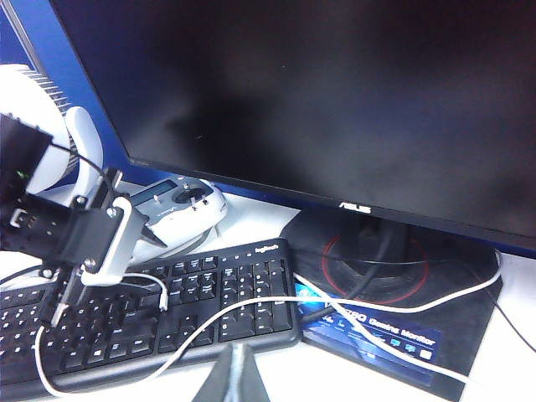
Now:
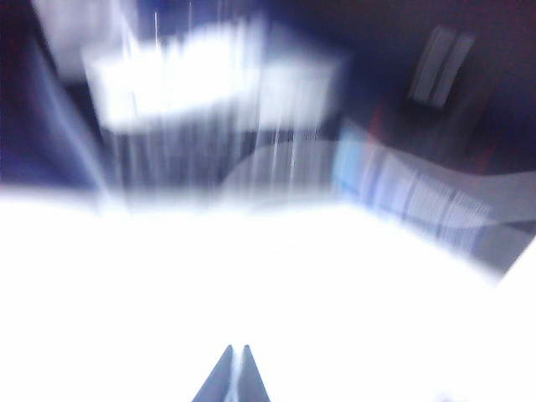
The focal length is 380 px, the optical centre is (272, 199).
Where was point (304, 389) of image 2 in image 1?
out of view
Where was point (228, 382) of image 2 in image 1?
on the gripper
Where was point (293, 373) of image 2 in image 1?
out of view
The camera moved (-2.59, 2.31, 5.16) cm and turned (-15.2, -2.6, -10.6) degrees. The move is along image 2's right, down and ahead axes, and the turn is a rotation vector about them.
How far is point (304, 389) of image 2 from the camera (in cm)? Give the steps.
Same point in image 1: out of view, so can't triangulate
Estimated depth: about 28.5 cm
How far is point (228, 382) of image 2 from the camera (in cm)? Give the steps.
Same point in image 1: it moves with the camera, so can't triangulate
Estimated depth: about 8.3 cm
